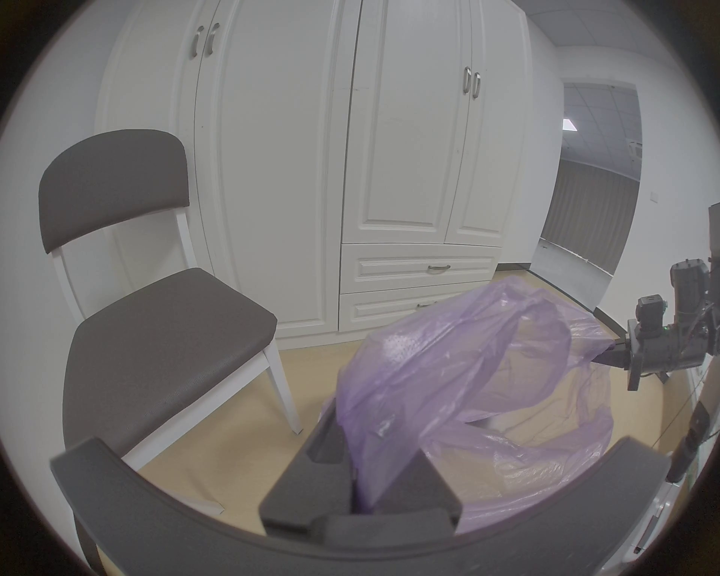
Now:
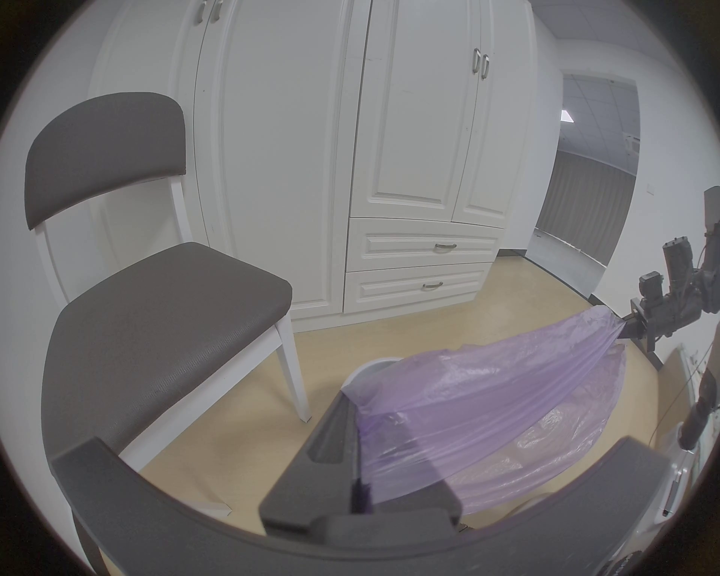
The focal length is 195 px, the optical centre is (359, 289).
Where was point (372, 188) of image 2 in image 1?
[363, 215]
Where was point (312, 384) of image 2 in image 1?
[306, 399]
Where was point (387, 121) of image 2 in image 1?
[376, 150]
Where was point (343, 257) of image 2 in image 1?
[337, 280]
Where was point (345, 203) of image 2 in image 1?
[337, 231]
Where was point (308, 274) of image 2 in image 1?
[303, 295]
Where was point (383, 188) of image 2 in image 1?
[373, 215]
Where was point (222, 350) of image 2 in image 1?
[216, 373]
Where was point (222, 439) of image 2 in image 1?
[220, 445]
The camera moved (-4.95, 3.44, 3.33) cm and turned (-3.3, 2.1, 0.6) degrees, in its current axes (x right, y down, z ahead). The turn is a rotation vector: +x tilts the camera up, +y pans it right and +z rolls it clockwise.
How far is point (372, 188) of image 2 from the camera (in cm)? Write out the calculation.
In image 1: (363, 215)
Lens distortion: too large to triangulate
Depth by eye ≈ 51.4 cm
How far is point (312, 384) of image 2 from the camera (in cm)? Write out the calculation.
In image 1: (306, 399)
Lens distortion: too large to triangulate
Depth by eye ≈ 56.6 cm
